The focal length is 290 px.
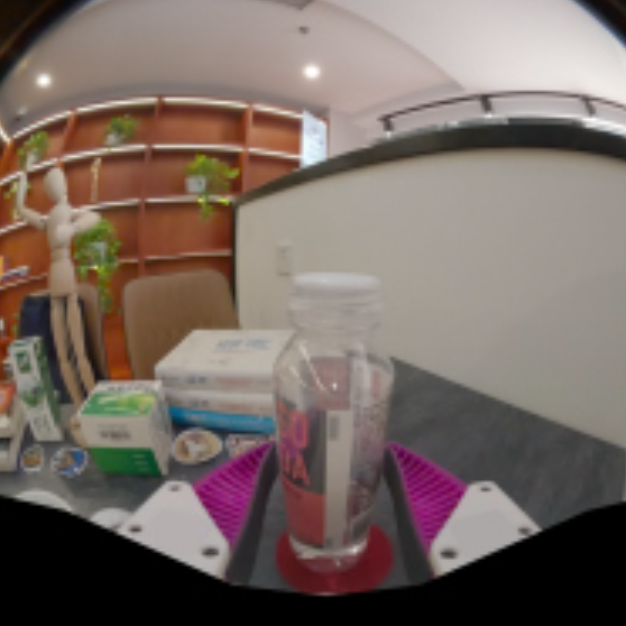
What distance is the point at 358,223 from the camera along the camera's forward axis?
1.964ft

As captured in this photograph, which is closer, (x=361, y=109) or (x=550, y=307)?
(x=550, y=307)

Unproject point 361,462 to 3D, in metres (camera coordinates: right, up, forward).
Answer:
(0.020, -0.064, 0.113)

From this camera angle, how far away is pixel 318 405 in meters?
0.10

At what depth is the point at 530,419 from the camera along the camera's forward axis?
1.016 ft

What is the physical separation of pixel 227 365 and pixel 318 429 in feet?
0.79

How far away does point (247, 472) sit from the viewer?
10.9 cm

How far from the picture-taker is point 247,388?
1.021 feet

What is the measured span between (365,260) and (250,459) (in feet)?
1.72

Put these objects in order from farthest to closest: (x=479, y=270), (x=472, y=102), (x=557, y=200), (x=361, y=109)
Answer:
1. (x=361, y=109)
2. (x=472, y=102)
3. (x=479, y=270)
4. (x=557, y=200)

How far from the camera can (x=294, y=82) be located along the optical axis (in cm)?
180.4

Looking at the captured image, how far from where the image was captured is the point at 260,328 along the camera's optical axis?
1.06m

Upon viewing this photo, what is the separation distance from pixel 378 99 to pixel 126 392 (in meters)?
2.78

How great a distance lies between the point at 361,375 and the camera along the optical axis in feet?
0.35

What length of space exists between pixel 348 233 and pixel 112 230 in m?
1.88

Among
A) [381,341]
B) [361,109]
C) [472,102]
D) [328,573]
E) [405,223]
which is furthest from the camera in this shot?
[361,109]

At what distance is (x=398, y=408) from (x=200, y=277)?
2.537 feet

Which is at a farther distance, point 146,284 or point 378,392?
point 146,284

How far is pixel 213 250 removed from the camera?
223.7cm

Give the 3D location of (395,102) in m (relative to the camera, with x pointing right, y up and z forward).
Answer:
(0.694, 1.886, 2.027)

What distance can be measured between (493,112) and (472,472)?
7.959ft

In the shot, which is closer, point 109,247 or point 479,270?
point 479,270

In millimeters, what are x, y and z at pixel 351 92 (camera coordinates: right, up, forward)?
(297, 1898, 1963)
